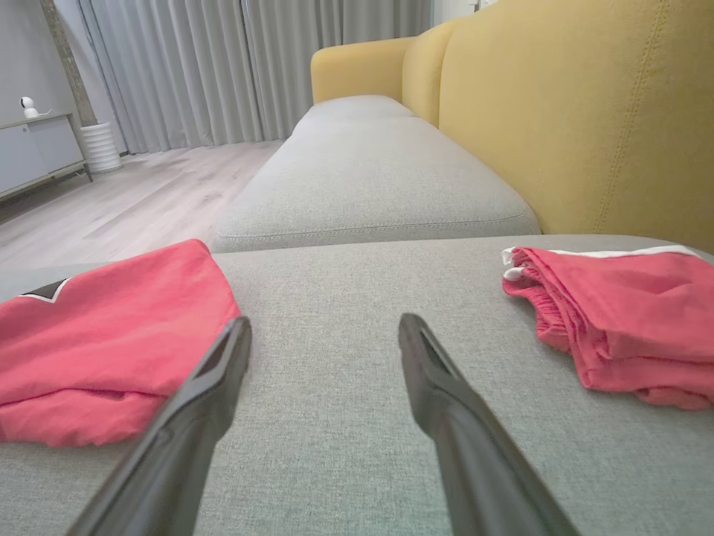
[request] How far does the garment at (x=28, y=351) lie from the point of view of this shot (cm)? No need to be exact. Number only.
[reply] 22
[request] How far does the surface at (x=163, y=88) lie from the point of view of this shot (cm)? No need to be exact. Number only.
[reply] 340
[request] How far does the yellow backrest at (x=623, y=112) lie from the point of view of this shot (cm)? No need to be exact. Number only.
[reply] 49
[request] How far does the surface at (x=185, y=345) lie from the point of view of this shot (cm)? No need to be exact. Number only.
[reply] 23
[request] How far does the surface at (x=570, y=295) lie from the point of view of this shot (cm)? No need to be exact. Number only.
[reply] 23
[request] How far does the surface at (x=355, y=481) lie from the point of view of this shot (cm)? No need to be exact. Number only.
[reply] 17
